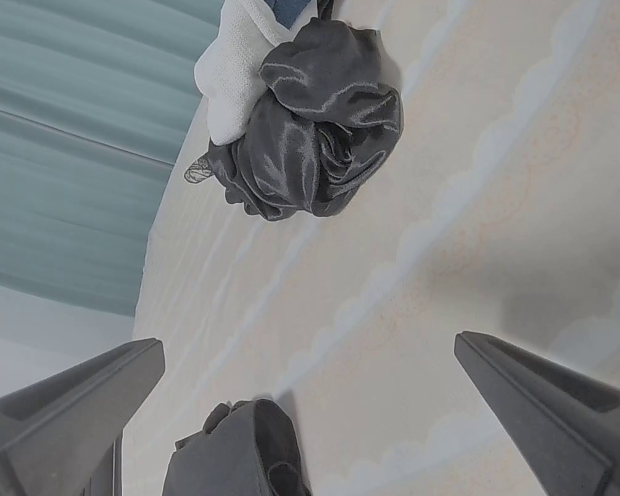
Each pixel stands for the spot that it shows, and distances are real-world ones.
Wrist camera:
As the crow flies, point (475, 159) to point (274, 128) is 136mm.
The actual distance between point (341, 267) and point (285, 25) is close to 217mm.
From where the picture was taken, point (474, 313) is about 116mm away.
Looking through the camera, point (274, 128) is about 208mm away.
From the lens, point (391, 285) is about 156mm away.
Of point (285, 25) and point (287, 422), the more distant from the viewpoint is point (285, 25).
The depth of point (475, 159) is 123mm.
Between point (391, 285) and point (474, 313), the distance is 47mm.
